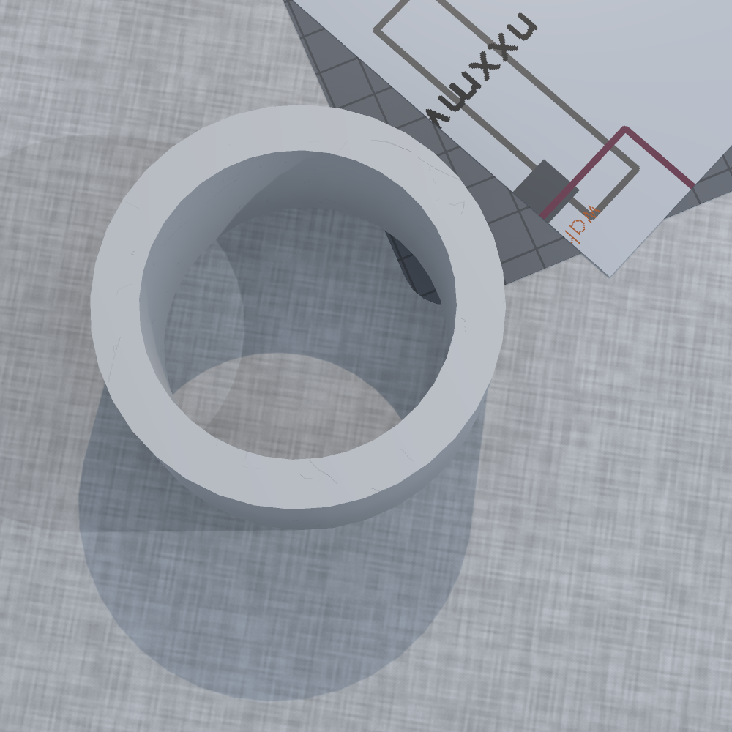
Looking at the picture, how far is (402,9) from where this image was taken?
18.31 inches

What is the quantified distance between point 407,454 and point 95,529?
0.095 m

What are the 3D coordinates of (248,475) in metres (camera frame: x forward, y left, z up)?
(0.391, 0.028, -0.026)

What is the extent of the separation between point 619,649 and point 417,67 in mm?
167

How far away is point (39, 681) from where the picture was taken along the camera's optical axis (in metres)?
0.430

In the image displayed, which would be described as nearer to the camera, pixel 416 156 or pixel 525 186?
pixel 416 156

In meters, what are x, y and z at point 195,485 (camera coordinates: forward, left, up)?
(0.398, 0.041, -0.028)

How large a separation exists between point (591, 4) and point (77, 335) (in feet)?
0.553

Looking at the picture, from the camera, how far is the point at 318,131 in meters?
0.408

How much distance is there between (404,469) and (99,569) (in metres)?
0.094

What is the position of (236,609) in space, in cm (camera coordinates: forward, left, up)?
(43.3, 3.4, -6.3)

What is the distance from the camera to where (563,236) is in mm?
452

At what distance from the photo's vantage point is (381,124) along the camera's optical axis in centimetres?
40.8

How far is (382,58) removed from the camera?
462 millimetres

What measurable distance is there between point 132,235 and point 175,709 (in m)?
0.122

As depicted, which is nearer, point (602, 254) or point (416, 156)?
point (416, 156)

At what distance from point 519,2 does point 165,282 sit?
0.128 metres

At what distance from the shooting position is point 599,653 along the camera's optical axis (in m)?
0.431

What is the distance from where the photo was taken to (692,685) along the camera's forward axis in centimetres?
42.9

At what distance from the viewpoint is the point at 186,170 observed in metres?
0.406
